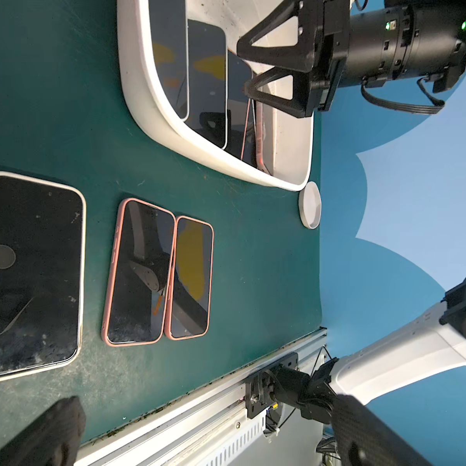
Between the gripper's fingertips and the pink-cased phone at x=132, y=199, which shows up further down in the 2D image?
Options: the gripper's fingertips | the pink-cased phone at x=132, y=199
the gripper's fingertips
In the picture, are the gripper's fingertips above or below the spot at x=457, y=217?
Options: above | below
below
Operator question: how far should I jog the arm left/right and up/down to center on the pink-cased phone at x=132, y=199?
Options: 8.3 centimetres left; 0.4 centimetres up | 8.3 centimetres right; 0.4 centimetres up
8.3 centimetres left; 0.4 centimetres up
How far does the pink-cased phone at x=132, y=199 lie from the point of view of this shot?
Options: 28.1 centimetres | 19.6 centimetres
28.1 centimetres
